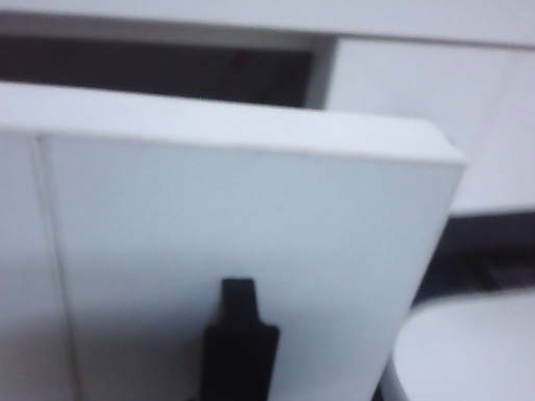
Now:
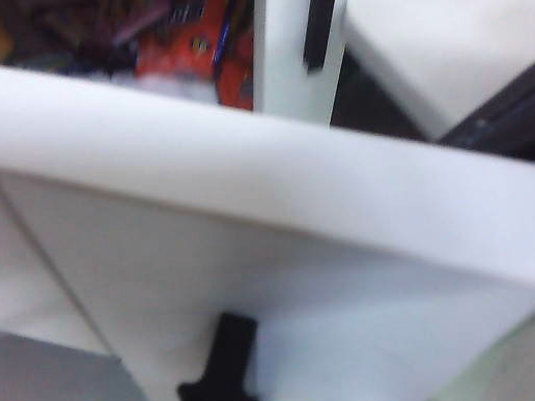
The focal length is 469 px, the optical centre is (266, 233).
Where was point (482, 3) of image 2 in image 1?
[505, 339]
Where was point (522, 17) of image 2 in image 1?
out of view
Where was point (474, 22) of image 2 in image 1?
[495, 373]
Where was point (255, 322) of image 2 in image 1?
moved
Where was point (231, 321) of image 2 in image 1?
moved
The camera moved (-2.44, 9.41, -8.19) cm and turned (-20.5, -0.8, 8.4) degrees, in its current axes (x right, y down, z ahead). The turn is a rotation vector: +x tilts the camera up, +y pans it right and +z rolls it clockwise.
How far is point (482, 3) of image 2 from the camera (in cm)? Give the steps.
In image 1: (505, 339)
Lens distortion: small
Without the rotation = (505, 339) rotated by (20.5, 0.8, -8.4) degrees = (513, 133)
Shift in y = 133 − 3 = 130 px
Pixels from centre = 133 − 233 = -100 px
Depth = (focal length × move down − pixels from centre × move ahead) ÷ shift = (469 × 9.41 − (-100) × (-8.19)) ÷ 130 = (4413.29 − 819) ÷ 130 = 3594.29 ÷ 130 = 27.6 cm
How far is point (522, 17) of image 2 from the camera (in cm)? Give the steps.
In image 1: out of view, so can't triangulate
Estimated depth ≈ 27.3 cm
